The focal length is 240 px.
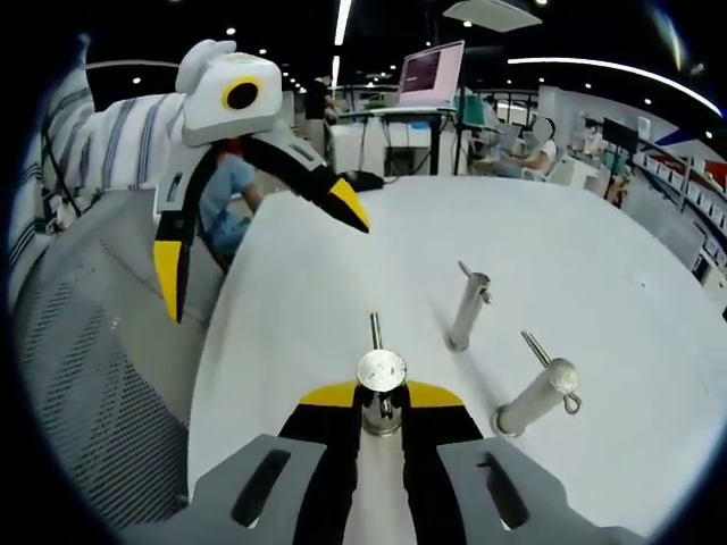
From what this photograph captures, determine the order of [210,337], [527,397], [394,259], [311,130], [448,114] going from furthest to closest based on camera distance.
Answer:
1. [311,130]
2. [448,114]
3. [394,259]
4. [210,337]
5. [527,397]

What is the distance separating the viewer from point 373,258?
25.8 centimetres

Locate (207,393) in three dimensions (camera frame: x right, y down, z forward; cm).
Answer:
(-12.4, 8.6, 12.8)

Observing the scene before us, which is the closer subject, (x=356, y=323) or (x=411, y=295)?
(x=356, y=323)

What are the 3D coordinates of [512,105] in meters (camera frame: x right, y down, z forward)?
(3.086, -3.883, 3.733)

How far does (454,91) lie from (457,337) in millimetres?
654

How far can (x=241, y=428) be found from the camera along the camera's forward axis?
0.369 ft

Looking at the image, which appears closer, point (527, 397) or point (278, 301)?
point (527, 397)

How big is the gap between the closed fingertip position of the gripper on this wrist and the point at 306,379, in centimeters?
5.6

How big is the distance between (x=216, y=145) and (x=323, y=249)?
0.169m

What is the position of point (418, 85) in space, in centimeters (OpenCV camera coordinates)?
(14.1, -63.8, 60.8)

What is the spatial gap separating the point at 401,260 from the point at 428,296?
6.0 cm

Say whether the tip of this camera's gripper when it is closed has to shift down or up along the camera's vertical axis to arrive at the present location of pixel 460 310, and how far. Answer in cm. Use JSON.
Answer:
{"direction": "up", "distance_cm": 4.0}

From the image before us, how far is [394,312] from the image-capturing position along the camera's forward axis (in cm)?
19.5

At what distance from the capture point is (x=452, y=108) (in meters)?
0.504

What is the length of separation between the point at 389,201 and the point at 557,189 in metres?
0.610

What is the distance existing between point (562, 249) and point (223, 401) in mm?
434

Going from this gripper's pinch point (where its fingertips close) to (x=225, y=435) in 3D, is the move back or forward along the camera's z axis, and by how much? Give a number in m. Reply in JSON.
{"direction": "back", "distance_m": 0.019}

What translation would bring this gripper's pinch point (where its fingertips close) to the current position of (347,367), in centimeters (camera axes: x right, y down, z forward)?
(-2.4, 0.1, 3.0)

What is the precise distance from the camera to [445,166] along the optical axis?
5.950 feet

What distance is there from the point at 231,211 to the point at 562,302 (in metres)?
0.955

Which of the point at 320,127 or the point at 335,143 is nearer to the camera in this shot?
the point at 335,143

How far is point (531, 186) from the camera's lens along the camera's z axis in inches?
21.21

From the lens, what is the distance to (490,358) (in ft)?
0.509

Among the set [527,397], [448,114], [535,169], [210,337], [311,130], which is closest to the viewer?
[527,397]

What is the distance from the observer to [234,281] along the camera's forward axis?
230 millimetres

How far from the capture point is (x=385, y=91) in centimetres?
411.9
